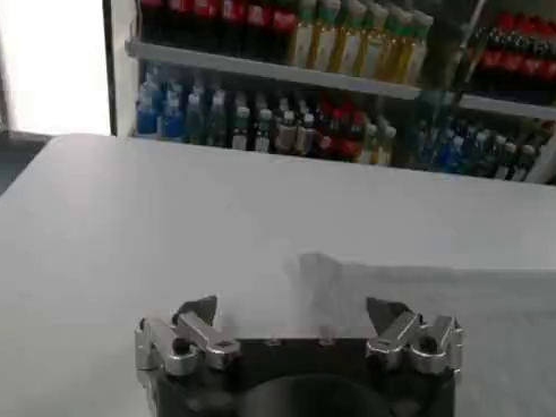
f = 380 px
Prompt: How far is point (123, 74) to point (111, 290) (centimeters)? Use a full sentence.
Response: The straight-line distance between point (123, 74) and point (111, 290) is 96.4 centimeters.

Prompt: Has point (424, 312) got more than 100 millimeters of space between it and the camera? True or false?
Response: true

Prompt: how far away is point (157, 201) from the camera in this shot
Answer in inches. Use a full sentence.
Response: Relative to the camera, point (157, 201) sits at a depth of 12.8 inches.

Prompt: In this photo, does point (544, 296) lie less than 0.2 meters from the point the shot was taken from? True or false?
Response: false

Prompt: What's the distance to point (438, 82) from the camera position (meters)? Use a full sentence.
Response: The camera sees point (438, 82) at a depth of 1.126 meters.

